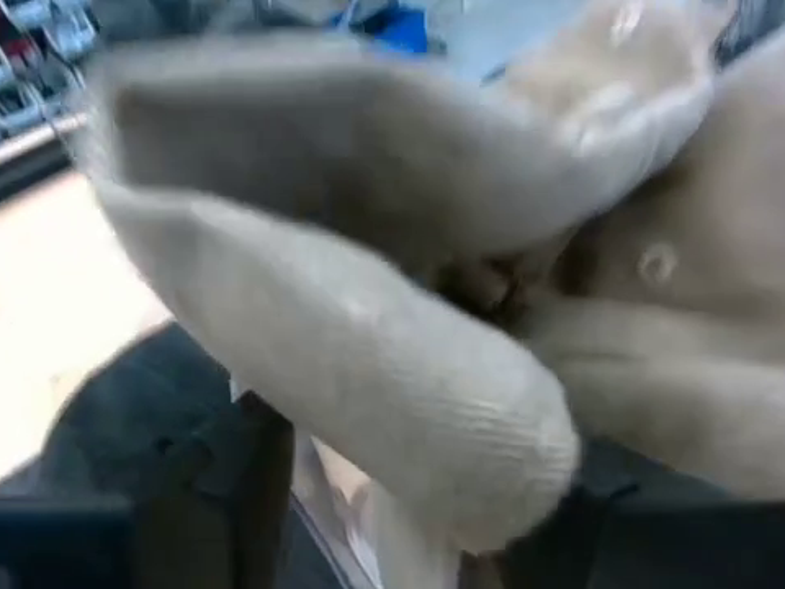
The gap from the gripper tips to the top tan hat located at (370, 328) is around 4.8 centimeters.
